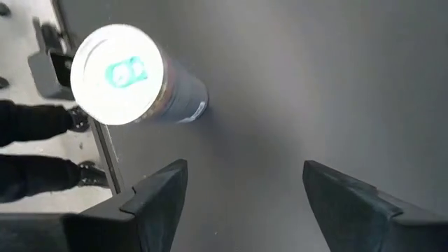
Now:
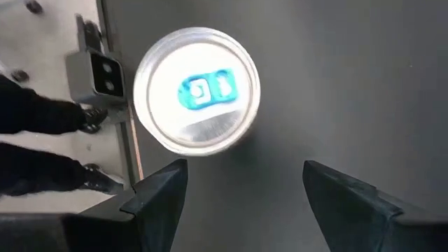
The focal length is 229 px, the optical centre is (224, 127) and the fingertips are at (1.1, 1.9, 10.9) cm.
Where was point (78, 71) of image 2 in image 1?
[42, 70]
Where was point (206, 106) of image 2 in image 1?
[127, 85]
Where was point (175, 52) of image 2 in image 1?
[99, 47]
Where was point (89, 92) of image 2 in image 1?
[56, 89]
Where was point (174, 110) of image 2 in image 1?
[105, 92]
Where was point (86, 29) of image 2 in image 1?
[43, 30]
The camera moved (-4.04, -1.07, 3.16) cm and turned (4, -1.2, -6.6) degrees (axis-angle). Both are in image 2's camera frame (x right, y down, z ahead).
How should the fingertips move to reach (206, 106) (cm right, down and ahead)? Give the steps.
Match in image 1: (127, 85)
Lens distortion: small
With the camera's turn undone = (127, 85) rotated by (-4, 1.2, 6.6) degrees = (138, 91)
Parallax in x = 138 − 206 = -68 px
Pixels from centre = 138 − 224 = -86 px
Depth = (focal length × move right − pixels from centre × move ahead) / parallax = (229 × (-4.04) − (-86) × 3.16) / (-68) = (-925.16 − (-271.76)) / (-68) = -653.4 / (-68) = 9.6 cm
Right of the camera = (x − centre x) × depth / focal length = (206 − 224) × 9.6 / 229 = -0.8 cm
Down from the camera = (y − centre y) × depth / focal length = (106 − 127) × 9.6 / 229 = -0.9 cm
From the fingertips = (right, down, depth) − fingertips = (-0.8, -0.9, 9.6) − (1.1, 1.9, 10.9) = (-1.9, -2.8, -1.3) cm
Would closing now pinch that exact spot? no
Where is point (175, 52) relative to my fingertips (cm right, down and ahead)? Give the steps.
Match in image 1: (99, 47)
Lens distortion: small
With the camera's turn undone = (99, 47) rotated by (-4, 1.2, 6.6) degrees = (117, 52)
Parallax in x = 117 − 175 = -58 px
Pixels from centre = 117 − 224 = -107 px
Depth = (focal length × move right − pixels from centre × move ahead) / parallax = (229 × (-4.04) − (-107) × 3.16) / (-58) = (-925.16 − (-338.12)) / (-58) = -587.04 / (-58) = 10.1 cm
Right of the camera = (x − centre x) × depth / focal length = (175 − 224) × 10.1 / 229 = -2.2 cm
Down from the camera = (y − centre y) × depth / focal length = (52 − 127) × 10.1 / 229 = -3.3 cm
From the fingertips = (right, down, depth) − fingertips = (-2.2, -3.3, 10.1) − (1.1, 1.9, 10.9) = (-3.3, -5.2, -0.8) cm
Would closing now pinch that exact spot? no
